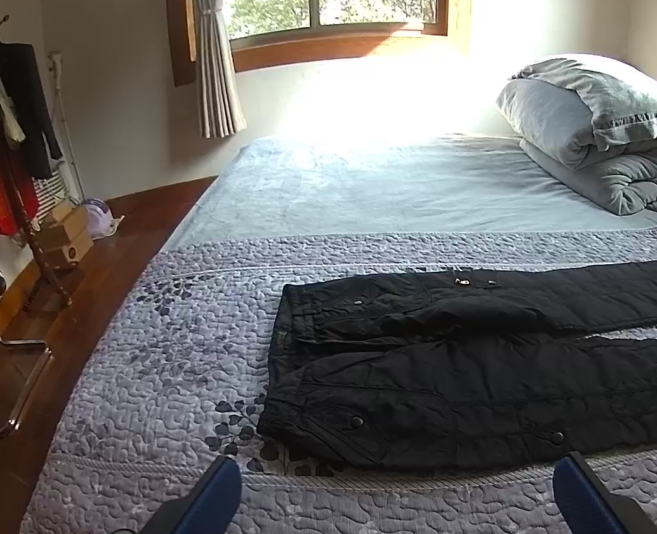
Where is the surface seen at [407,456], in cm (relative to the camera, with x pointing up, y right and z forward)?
(-22.8, 9.2, 42.3)

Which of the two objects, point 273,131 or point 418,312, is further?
point 273,131

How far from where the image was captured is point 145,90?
210.4cm

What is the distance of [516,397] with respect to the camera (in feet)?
1.562

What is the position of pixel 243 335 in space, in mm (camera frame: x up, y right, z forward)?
(-115, -151, 666)

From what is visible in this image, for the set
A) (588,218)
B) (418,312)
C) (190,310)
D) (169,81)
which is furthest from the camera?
(169,81)

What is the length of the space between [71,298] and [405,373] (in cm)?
201.9

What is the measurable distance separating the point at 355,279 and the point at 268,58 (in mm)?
1824

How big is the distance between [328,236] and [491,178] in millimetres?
645

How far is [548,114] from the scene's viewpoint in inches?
44.85

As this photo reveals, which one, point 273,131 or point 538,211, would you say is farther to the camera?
point 273,131

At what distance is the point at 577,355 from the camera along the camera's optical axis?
0.520m

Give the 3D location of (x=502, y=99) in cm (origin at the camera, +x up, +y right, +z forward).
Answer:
(78.2, 72.0, 149.9)

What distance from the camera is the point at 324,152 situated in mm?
1517

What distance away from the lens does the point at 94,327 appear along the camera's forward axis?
62.52 inches

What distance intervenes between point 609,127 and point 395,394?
1054mm

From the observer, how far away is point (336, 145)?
1580 mm

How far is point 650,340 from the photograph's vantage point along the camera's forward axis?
0.522m

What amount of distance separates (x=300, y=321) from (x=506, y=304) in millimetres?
349

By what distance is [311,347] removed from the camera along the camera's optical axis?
60.2 cm

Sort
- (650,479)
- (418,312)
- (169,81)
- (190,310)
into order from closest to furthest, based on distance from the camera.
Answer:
(650,479)
(418,312)
(190,310)
(169,81)

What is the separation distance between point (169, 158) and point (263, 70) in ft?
2.698

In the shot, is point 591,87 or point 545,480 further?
point 591,87
